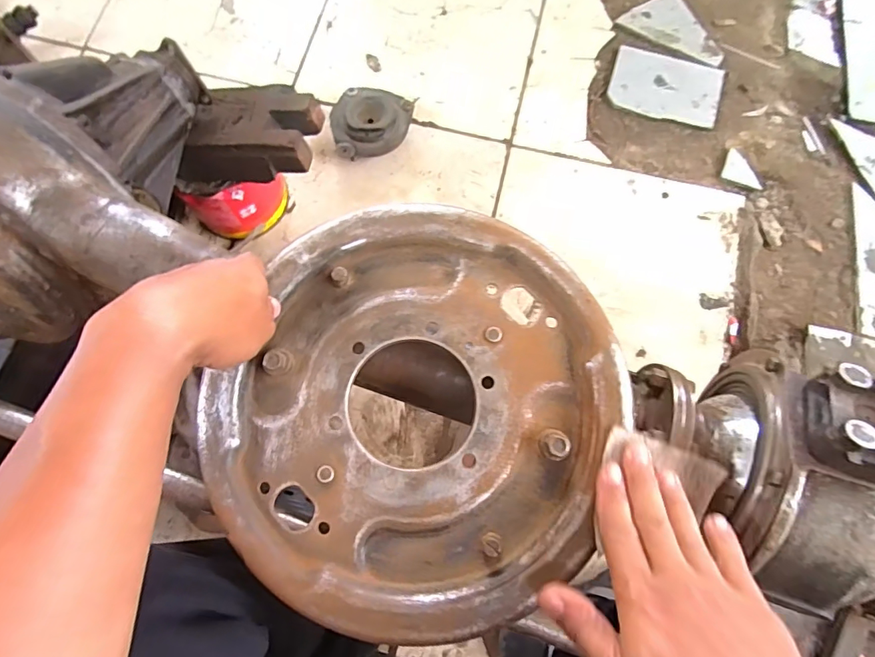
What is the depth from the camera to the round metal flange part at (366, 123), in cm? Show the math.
Edges: (329, 119), (412, 119)
Real size across the view: about 14.1 cm
Size in pixels = 412 - 329 = 83 px
Focal length: about 470 px
Depth = focal length * real size / size in pixels = 470 * 14.1 / 83 = 79.8 cm
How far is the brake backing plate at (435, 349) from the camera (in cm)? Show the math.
Edges: (195, 418), (634, 418)
Real size across the view: about 31.3 cm
Size in pixels = 634 - 195 = 439 px
Depth = focal length * real size / size in pixels = 470 * 31.3 / 439 = 33.5 cm
